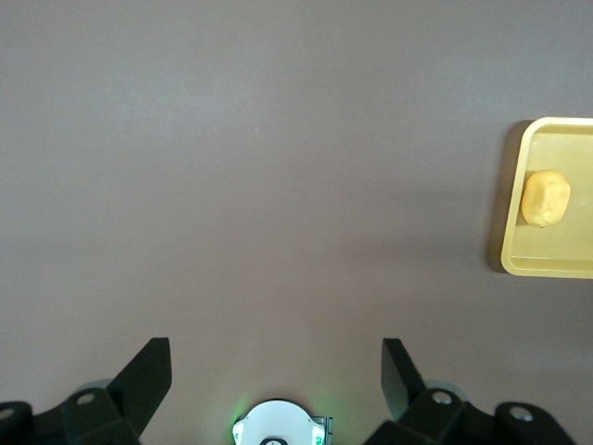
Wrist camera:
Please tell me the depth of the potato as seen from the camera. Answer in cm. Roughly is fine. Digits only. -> 56
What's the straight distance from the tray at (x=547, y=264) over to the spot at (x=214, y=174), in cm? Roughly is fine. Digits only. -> 60
